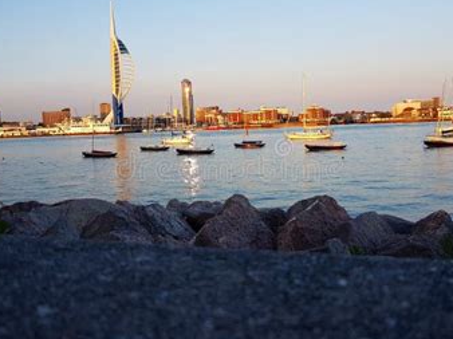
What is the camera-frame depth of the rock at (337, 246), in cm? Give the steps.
Edges: (325, 246), (347, 246)
True span parallel to the image plane ≈ 28.6 cm
Span in pixels = 347 - 325 = 22 px
Focal length ≈ 540 px
Depth = focal length * true span / span in pixels = 540 * 28.6 / 22 = 702.0 cm
